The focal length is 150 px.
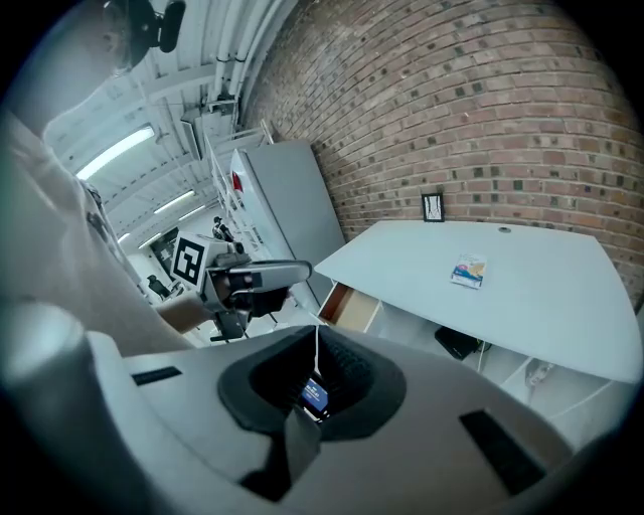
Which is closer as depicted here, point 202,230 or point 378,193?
point 378,193

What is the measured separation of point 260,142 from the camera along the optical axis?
1.447 metres

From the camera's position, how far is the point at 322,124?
0.917 m

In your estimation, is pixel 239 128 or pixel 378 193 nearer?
pixel 378 193

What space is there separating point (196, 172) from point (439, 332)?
5290 mm

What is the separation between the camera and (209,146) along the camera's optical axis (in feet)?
3.485

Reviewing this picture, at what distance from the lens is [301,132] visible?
1.103 m

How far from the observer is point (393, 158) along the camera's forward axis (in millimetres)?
720

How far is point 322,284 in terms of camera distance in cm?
126.3

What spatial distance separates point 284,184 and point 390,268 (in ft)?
2.786

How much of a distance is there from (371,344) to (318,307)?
126.5cm

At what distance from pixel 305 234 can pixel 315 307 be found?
61.6 centimetres

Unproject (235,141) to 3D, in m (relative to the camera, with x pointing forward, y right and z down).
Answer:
(1.210, -0.845, -1.117)

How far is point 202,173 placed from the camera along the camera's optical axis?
3269mm

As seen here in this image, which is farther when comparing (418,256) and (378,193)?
(378,193)

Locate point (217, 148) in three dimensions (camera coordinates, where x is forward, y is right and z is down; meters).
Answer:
(1.130, -0.985, -1.003)

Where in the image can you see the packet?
(469, 271)

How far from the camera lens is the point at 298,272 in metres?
0.187
